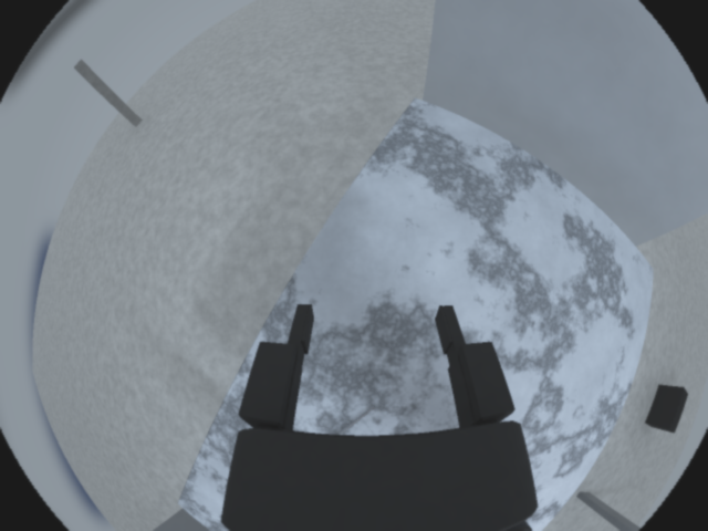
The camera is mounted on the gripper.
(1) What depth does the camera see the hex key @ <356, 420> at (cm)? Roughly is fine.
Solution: It's roughly 22 centimeters from the lens.
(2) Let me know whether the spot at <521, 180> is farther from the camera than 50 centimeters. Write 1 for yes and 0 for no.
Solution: 0
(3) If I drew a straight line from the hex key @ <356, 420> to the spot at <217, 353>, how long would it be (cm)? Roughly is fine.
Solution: Estimated: 99 centimeters.
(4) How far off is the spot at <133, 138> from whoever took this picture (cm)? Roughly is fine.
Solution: It's 148 centimeters away.
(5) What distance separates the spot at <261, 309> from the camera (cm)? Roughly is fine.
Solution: 97 centimeters.
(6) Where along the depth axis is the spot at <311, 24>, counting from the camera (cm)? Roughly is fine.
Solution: 157 centimeters or so.
